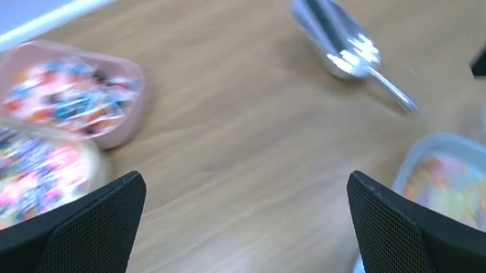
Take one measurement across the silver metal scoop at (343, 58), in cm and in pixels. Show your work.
Real span ≈ 5.9 cm
Endpoints: (328, 69), (371, 40)
Apparent span = √((371 − 328)² + (69 − 40)²) = 52 px
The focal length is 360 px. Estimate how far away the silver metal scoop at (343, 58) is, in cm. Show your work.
Depth = focal length × real span ÷ apparent span = 360 × 5.9 ÷ 52 = 40.8 cm
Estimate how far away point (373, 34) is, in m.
0.453
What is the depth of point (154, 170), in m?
0.403
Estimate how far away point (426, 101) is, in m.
0.407
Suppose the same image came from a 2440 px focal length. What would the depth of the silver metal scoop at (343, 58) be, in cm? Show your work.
Depth = focal length × real span ÷ apparent span = 2440 × 5.9 ÷ 52 = 276.8 cm
